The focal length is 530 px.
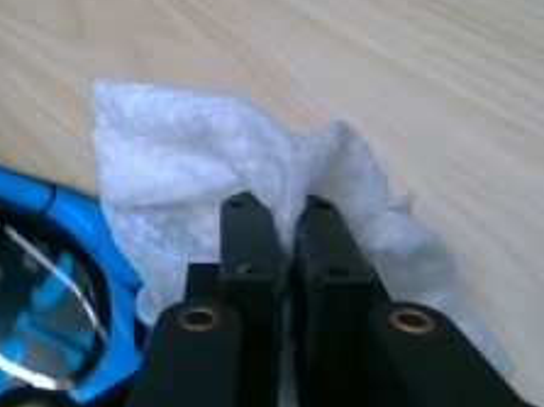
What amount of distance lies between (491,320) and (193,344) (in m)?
0.081

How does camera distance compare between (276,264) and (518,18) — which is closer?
(276,264)

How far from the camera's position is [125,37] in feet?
0.584

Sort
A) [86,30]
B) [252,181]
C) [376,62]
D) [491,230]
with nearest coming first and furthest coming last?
[252,181] → [491,230] → [376,62] → [86,30]

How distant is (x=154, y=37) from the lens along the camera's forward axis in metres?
0.176

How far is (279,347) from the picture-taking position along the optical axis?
78 mm

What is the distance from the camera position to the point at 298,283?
85mm

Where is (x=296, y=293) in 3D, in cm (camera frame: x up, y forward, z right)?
(-1.4, 8.6, 0.4)

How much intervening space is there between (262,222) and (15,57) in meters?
0.139

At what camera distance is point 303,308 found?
81mm

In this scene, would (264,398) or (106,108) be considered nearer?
(264,398)

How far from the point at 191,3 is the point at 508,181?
11.8 cm

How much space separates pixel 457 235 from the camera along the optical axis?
131mm

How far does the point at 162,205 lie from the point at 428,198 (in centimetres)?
6.8

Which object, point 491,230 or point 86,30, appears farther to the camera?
point 86,30

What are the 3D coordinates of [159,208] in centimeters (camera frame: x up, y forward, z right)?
(-0.1, 10.6, -2.3)

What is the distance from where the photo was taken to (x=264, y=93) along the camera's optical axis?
0.521ft

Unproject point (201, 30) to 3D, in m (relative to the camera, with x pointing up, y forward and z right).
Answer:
(0.058, 0.176, -0.024)

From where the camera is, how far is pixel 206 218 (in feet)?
0.342

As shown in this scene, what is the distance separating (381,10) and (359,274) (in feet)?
0.397

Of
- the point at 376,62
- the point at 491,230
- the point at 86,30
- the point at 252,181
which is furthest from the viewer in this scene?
the point at 86,30

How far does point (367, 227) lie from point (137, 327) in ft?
0.155

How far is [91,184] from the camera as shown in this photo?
0.149 m
